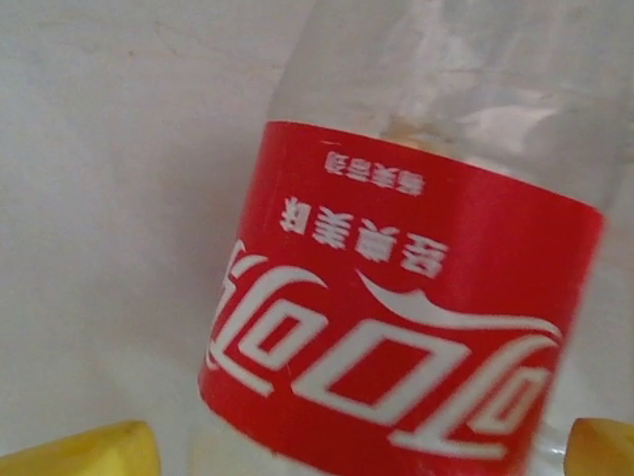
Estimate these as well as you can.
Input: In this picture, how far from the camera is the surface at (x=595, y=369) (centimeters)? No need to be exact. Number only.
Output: 14
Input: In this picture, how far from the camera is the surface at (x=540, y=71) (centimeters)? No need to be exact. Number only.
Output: 13
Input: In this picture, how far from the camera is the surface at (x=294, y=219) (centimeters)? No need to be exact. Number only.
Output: 7
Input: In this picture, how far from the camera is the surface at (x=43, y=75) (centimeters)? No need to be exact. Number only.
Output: 11
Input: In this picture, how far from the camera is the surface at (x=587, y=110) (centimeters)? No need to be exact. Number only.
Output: 13
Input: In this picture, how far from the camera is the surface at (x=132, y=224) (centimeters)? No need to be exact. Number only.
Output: 12
